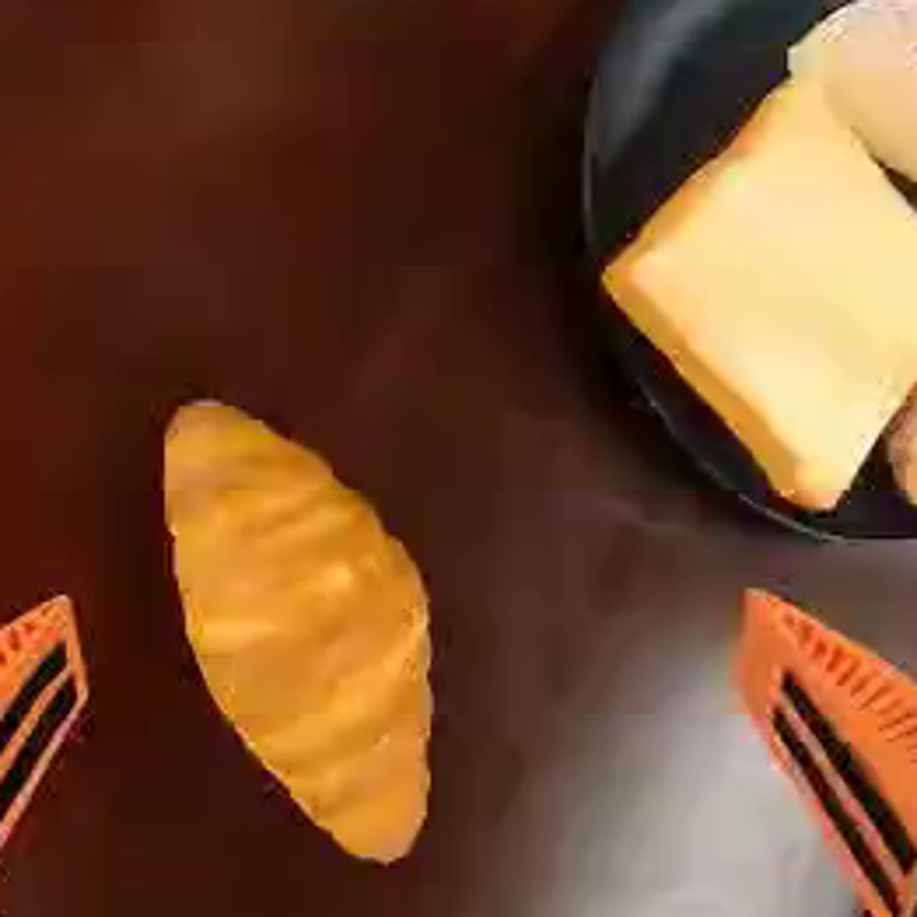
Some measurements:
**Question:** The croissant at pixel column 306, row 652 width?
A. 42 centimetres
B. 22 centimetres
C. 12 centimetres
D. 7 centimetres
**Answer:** D

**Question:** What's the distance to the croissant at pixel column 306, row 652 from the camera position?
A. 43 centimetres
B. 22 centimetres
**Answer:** B

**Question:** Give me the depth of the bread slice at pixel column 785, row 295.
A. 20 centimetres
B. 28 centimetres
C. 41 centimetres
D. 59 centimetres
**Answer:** B

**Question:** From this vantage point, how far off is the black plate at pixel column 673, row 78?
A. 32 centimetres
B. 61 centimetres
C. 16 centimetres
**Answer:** A

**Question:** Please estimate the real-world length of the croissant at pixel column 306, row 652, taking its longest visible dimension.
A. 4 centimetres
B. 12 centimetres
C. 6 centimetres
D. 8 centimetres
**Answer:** B

